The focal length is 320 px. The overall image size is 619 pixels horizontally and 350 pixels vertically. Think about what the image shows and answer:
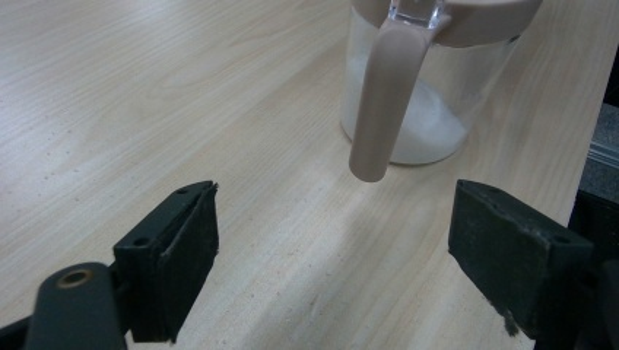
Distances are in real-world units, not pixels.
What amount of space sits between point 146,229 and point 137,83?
0.206 meters

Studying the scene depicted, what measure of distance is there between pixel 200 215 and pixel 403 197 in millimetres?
121

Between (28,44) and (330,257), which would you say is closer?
(330,257)

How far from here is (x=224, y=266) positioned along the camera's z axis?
15.1cm

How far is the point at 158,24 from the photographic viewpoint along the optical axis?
0.291 metres

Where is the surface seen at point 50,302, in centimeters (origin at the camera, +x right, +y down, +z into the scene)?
(-4.6, 2.3, 5.6)

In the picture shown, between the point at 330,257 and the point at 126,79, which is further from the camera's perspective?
the point at 126,79

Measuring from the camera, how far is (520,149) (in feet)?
0.646

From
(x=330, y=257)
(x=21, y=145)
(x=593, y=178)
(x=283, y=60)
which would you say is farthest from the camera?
(x=593, y=178)

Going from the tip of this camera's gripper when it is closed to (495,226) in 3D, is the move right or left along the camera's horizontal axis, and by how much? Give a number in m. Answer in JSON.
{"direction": "right", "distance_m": 0.036}

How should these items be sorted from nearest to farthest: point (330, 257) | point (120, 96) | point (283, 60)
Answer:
point (330, 257) → point (120, 96) → point (283, 60)

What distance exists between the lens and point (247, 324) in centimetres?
13.5

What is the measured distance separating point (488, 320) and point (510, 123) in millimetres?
136

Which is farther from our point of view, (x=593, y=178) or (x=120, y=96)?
(x=593, y=178)

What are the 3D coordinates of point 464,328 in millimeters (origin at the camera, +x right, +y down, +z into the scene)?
(66, 66, 134)

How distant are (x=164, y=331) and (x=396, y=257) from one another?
113 millimetres

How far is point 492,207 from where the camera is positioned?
0.259ft

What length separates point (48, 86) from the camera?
231 millimetres

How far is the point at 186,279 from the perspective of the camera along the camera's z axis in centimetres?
7.6

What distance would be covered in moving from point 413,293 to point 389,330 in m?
0.020

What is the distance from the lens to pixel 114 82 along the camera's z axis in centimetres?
23.6

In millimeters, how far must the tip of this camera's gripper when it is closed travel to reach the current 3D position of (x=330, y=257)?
52

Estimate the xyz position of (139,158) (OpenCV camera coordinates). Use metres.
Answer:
(-0.103, -0.010, 0.191)

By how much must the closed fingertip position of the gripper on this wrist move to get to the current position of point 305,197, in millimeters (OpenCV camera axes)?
(-12, 5, 61)

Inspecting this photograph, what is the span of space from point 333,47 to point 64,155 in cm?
21.0

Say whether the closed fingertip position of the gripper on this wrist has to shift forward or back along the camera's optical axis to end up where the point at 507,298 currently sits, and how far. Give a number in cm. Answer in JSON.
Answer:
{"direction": "back", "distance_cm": 4.0}

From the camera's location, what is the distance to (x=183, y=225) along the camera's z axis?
76 millimetres
